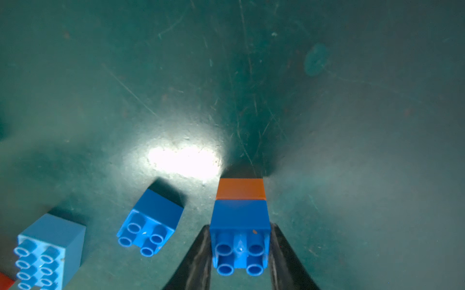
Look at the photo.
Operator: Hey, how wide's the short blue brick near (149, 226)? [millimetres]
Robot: 32 mm
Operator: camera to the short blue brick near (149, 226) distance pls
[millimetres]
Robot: 115 mm
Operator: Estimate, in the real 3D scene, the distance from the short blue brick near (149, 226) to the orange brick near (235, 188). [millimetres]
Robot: 66 mm
